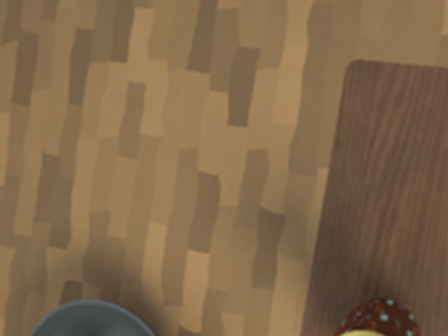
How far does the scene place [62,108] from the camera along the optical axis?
1.780 ft

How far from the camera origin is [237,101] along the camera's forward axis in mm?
461

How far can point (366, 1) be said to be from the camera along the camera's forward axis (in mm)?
417

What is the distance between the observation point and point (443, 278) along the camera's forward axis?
1.214ft

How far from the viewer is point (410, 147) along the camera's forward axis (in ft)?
1.282

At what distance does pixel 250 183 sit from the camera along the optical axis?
0.448 metres

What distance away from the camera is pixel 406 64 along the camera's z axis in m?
0.398
